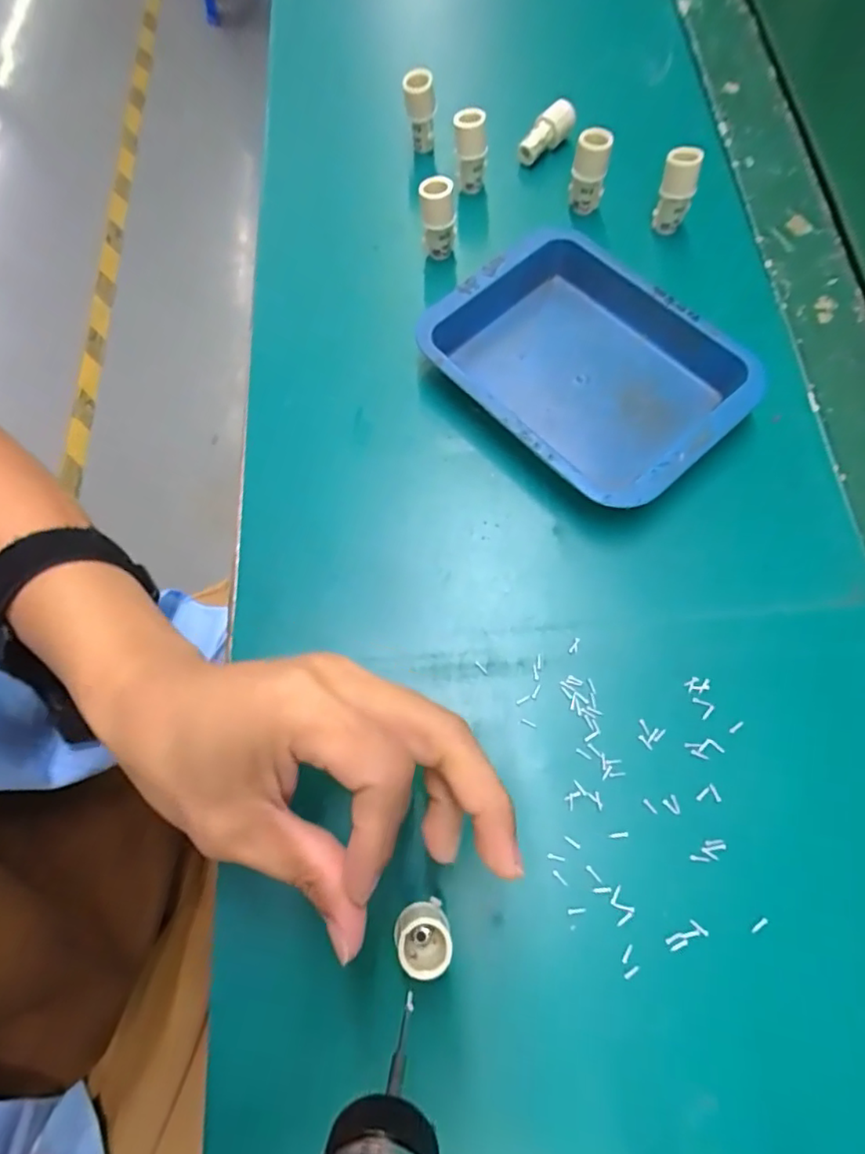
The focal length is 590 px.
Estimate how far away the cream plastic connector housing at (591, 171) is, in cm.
35.5
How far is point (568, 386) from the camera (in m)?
0.297
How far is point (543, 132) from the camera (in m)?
0.376
